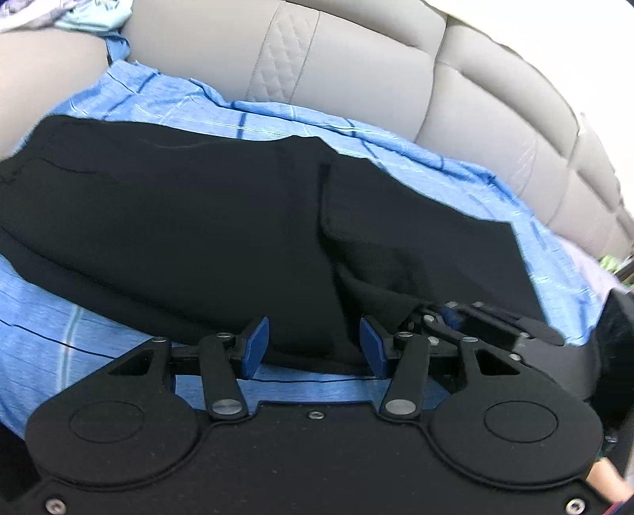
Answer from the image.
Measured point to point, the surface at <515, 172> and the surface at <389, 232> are 62 centimetres apart.
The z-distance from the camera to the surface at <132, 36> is 38 centimetres.
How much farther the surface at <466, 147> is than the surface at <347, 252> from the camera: 37 centimetres.
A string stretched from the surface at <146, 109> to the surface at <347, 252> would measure 35 centimetres.
